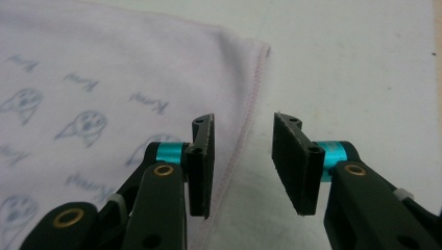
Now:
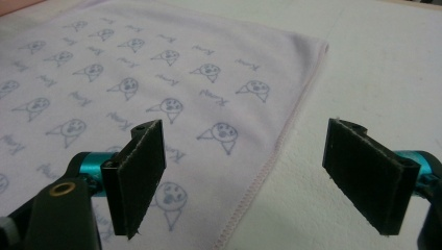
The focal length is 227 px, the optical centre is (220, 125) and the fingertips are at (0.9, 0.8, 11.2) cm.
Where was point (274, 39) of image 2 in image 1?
[191, 42]
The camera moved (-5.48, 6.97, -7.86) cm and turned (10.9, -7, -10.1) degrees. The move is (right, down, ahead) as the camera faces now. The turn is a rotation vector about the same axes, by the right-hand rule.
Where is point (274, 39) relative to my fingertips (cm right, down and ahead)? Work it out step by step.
Match in image 1: (191, 42)
Lens distortion: small
Without the rotation = (191, 42) rotated by (-10.9, 7, 10.1) degrees = (230, 87)
Disparity in y = 87 - 39 = 48 px
Pixels from centre = 87 - 125 = -38 px
Depth = (focal length · move down - pixels from centre · move ahead) / disparity = (227 · 6.97 - (-38) · (-7.86)) / 48 = (1582.19 - 298.68) / 48 = 1283.51 / 48 = 26.7 cm
Right of the camera = (x - centre x) · depth / focal length = (274 - 220) · 26.7 / 227 = 6.4 cm
Down from the camera = (y - centre y) · depth / focal length = (39 - 125) · 26.7 / 227 = -10.1 cm
From the fingertips = (right, down, depth) - fingertips = (6.4, -10.1, 26.7) - (0.9, 0.8, 11.2) = (5.5, -10.9, 15.5) cm
Between the fingers? no
